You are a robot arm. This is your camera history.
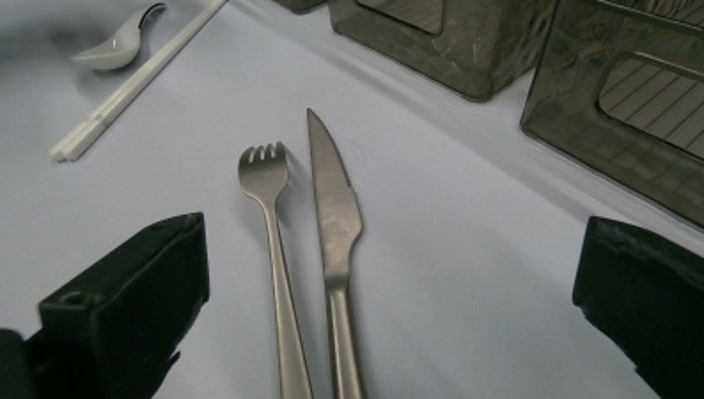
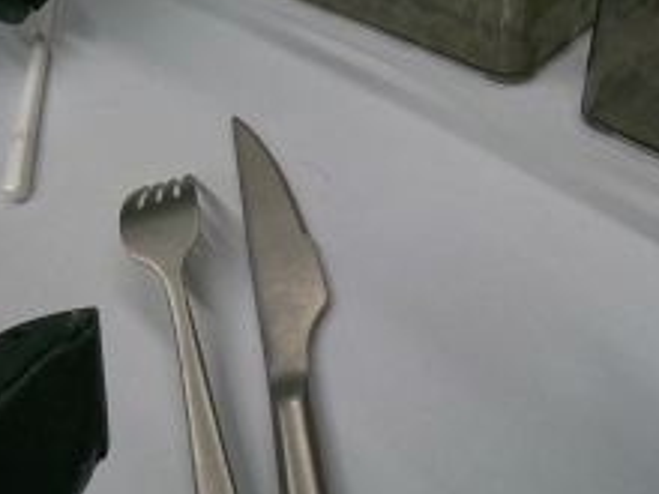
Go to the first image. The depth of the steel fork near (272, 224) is 179mm.
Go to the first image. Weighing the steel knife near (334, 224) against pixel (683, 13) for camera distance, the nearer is the steel knife near (334, 224).
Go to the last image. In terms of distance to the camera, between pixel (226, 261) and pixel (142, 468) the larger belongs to pixel (226, 261).
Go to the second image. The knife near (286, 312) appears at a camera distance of 186mm.
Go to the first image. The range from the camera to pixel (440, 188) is 194mm.
